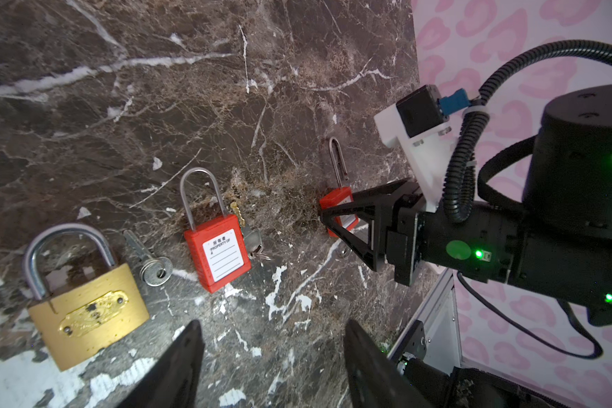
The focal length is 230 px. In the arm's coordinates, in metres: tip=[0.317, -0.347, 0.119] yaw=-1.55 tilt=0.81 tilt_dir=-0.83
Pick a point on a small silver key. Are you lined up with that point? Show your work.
Small silver key: at (150, 258)
Where the gripper would land if it went straight down: (181, 275)
Offset right in the image: about -0.023 m
Offset up in the image: about 0.015 m
Image right, in the arm's axes = (cos(yaw), sin(yaw)) = (cos(-1.55), sin(-1.55)) = (0.021, -1.000)
Image up, in the arm's axes = (-sin(yaw), cos(yaw)) = (1.000, 0.021)
Move = offset right * image right + offset up * image up = -0.023 * (0.021, -1.000) + 0.015 * (1.000, 0.021) = (0.015, 0.023) m
Goal = tip + move = (0.317, -0.347) + (0.015, 0.023) = (0.332, -0.324) m
Length of the move = sqrt(0.015^2 + 0.023^2) = 0.027 m
Lined up (within 0.02 m)? 0.027 >= 0.02, so no
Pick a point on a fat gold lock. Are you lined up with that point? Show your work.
Fat gold lock: at (86, 309)
Where the gripper would land if it went straight down: (181, 275)
Offset right in the image: about -0.057 m
Offset up in the image: about -0.005 m
Image right, in the arm's axes = (cos(yaw), sin(yaw)) = (cos(-1.55), sin(-1.55)) = (0.021, -1.000)
Image up, in the arm's axes = (-sin(yaw), cos(yaw)) = (1.000, 0.021)
Move = offset right * image right + offset up * image up = -0.057 * (0.021, -1.000) + (-0.005) * (1.000, 0.021) = (-0.006, 0.057) m
Goal = tip + move = (0.317, -0.347) + (-0.006, 0.057) = (0.311, -0.290) m
Length of the move = sqrt((-0.006)^2 + 0.057^2) = 0.057 m
Lined up (within 0.02 m)? 0.057 >= 0.02, so no
